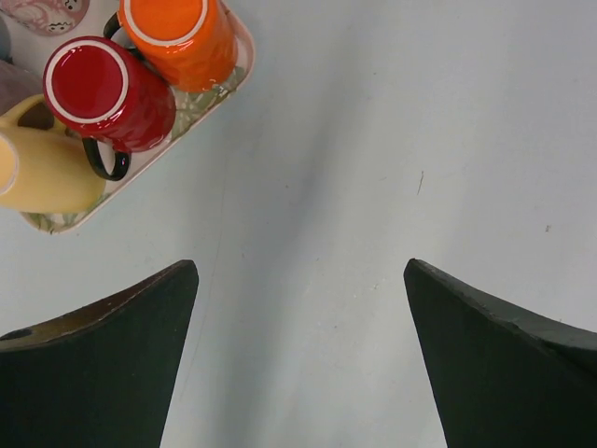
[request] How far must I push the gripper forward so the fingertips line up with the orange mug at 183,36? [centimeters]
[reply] 22.9 centimetres
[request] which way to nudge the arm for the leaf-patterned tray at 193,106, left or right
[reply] left
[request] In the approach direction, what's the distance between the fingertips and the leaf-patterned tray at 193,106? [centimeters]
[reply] 25.9 centimetres
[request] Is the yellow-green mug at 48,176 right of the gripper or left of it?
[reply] left
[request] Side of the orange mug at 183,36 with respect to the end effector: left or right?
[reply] left
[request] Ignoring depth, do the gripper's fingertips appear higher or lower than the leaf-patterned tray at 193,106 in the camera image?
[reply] lower
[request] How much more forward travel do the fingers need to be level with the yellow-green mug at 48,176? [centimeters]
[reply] 15.5 centimetres
